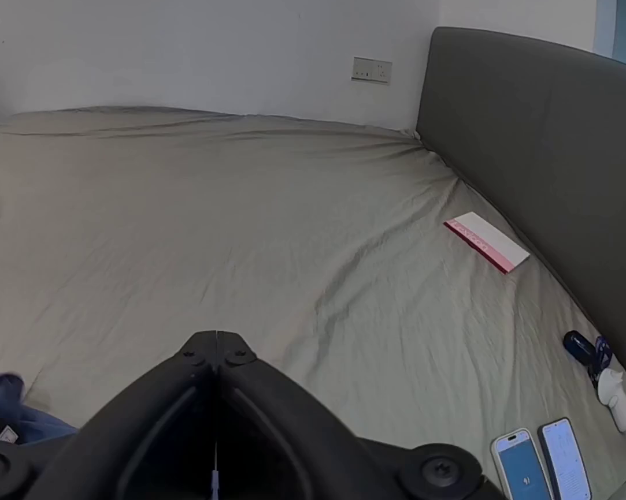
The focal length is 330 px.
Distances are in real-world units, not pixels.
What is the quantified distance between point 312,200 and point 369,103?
0.803 meters

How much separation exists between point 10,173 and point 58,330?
65.3 centimetres

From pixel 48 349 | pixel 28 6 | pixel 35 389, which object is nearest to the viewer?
pixel 35 389

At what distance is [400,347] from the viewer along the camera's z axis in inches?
19.32

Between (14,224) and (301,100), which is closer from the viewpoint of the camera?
(14,224)

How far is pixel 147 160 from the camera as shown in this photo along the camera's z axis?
82.1 centimetres

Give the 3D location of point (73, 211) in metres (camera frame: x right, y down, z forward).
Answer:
(-0.515, -0.070, 0.576)

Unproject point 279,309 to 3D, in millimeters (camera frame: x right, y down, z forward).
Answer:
(-49, 93, 509)

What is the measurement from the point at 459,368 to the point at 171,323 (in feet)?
1.441

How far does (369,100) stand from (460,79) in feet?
1.433

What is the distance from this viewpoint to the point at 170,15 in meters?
0.976

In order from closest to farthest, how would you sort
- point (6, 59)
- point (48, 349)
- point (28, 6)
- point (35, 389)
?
point (35, 389) < point (48, 349) < point (28, 6) < point (6, 59)

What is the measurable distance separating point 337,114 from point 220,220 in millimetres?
934

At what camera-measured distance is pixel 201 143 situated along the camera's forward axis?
38.19 inches

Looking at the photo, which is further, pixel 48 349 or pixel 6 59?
pixel 6 59

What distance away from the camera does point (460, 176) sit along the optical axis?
109.9 centimetres

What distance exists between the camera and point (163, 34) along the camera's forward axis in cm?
101.7

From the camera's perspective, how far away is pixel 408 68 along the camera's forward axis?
128.0 centimetres

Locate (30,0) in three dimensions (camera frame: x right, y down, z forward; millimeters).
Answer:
(-1165, -1080, 740)

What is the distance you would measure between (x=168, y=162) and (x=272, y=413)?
2.972ft

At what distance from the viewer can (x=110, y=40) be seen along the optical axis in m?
0.973

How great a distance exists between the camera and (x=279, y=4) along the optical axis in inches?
40.81
